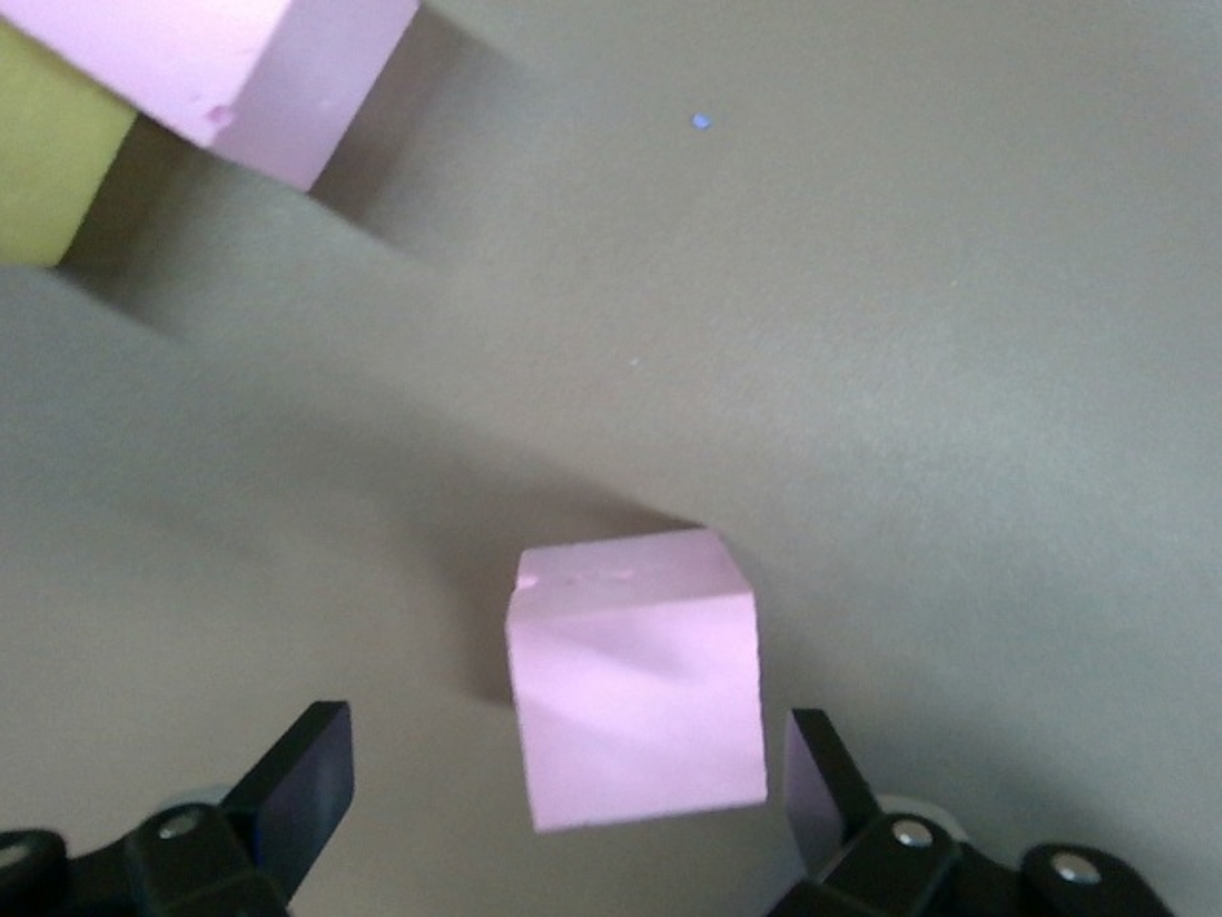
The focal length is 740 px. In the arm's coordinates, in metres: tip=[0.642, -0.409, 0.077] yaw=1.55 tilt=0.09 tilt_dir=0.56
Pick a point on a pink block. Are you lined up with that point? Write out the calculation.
Pink block: at (640, 698)
Where the gripper would land: (571, 699)
Gap right in the picture ≈ 0.017 m
Gap up in the picture ≈ 0.000 m
Picture right, in the arm's axes = (cos(yaw), sin(yaw)) = (cos(1.55), sin(1.55)) = (0.021, 1.000)
Picture up, in the arm's axes = (-sin(yaw), cos(yaw)) = (-1.000, 0.021)
Move = gap right × picture right + gap up × picture up = 0.017 × (0.021, 1.000) + 0.000 × (-1.000, 0.021) = (0.000, 0.017) m
Goal = tip + move = (0.642, -0.409) + (0.000, 0.017) = (0.642, -0.392) m
Distance to move = √(0.000² + 0.017²) = 0.017 m
Lined up (within 0.02 m)? 0.017 < 0.02, so yes
